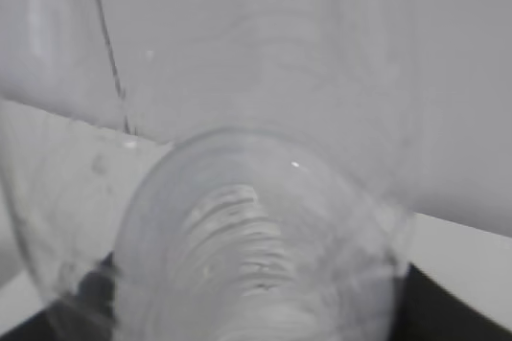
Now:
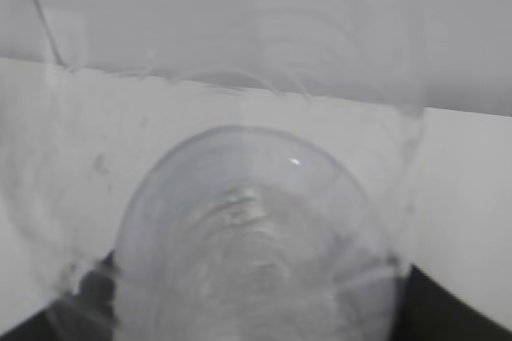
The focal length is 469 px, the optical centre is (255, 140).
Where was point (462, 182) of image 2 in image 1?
[477, 299]
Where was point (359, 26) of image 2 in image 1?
[397, 146]
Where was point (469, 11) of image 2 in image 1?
[491, 151]
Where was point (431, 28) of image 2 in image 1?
[459, 158]
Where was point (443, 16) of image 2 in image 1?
[469, 151]
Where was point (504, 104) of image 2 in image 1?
out of view
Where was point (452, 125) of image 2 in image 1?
[471, 243]
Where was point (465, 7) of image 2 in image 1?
[488, 147]
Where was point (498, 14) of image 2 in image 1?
out of view
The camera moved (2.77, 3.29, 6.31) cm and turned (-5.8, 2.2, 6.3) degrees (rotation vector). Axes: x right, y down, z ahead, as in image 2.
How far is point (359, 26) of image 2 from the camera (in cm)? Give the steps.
In image 1: (397, 146)
Lens distortion: small
Without the rotation = (397, 146) rotated by (5.8, -2.2, -6.3) degrees = (375, 84)
Parallax in y = 84 - 26 = 58 px
Pixels from centre = 84 - 140 = -56 px
Depth = (focal length × move down - pixels from centre × move ahead) / parallax = (469 × 3.29 - (-56) × 6.31) / 58 = (1543.01 - (-353.36)) / 58 = 1896.37 / 58 = 32.7 cm
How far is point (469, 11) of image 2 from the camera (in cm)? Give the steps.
In image 1: (491, 151)
Lens distortion: small
Without the rotation = (491, 151) rotated by (5.8, -2.2, -6.3) degrees = (467, 79)
Parallax in y = 79 - 11 = 68 px
Pixels from centre = 79 - 140 = -61 px
Depth = (focal length × move down - pixels from centre × move ahead) / parallax = (469 × 3.29 - (-61) × 6.31) / 68 = (1543.01 - (-384.91)) / 68 = 1927.92 / 68 = 28.4 cm
